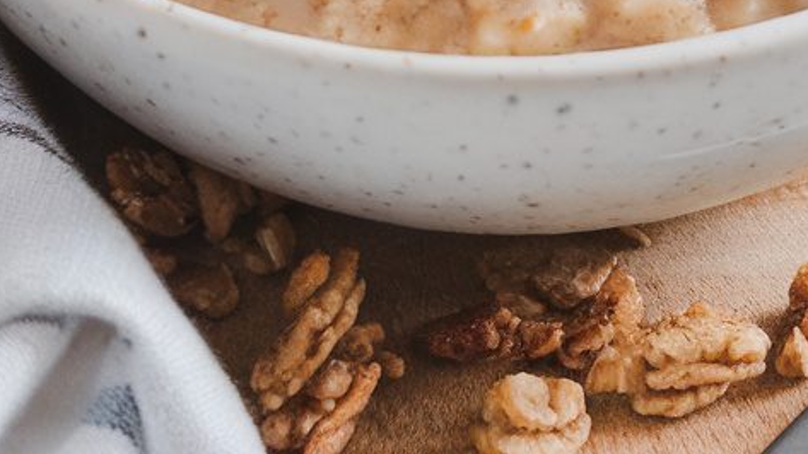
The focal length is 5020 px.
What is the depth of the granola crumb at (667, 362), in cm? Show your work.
Edges: (591, 393), (755, 323)
Actual size ≈ 2.8 cm
Size in the image = √((755 - 591)² + (393 - 323)²) = 178 px
Depth = focal length × actual size / size in the image = 5020 × 2.8 / 178 = 79.0 cm
